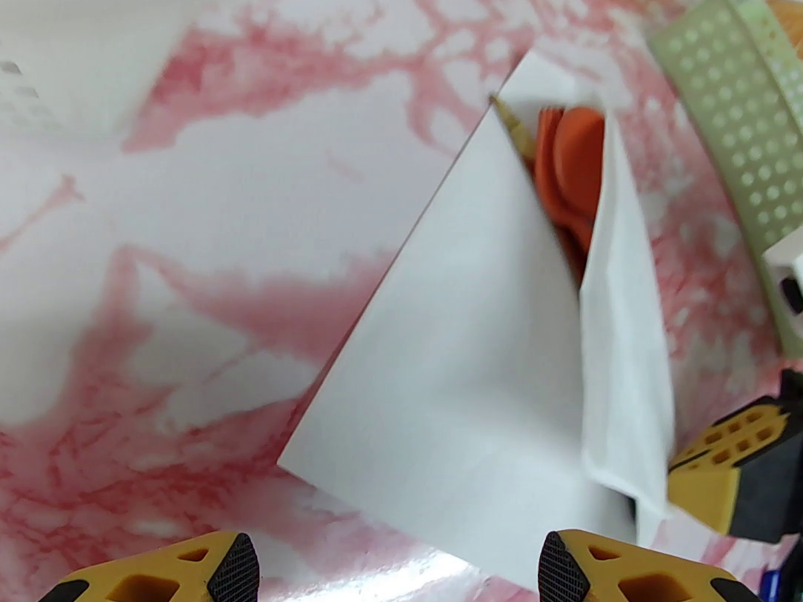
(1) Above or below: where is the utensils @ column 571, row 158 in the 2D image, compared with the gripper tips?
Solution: Above
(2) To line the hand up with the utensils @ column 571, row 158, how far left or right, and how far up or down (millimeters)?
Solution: 81 mm right, then 52 mm up
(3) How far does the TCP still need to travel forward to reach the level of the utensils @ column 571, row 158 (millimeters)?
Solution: Around 128 mm
